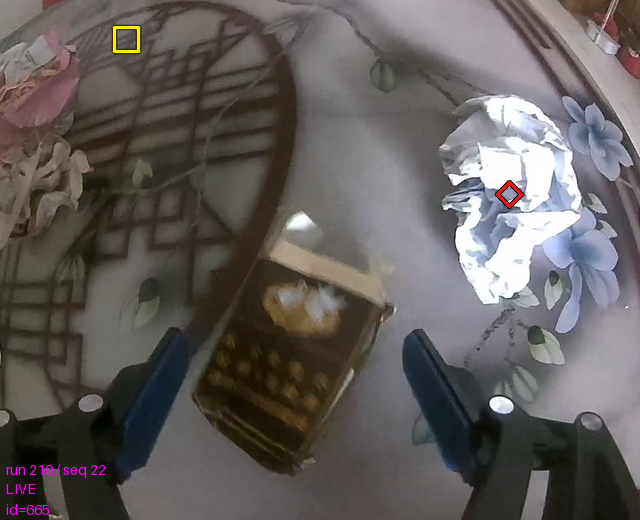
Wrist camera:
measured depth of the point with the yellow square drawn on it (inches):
9.5
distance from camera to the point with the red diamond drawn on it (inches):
4.2
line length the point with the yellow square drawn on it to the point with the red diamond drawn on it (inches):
13.3
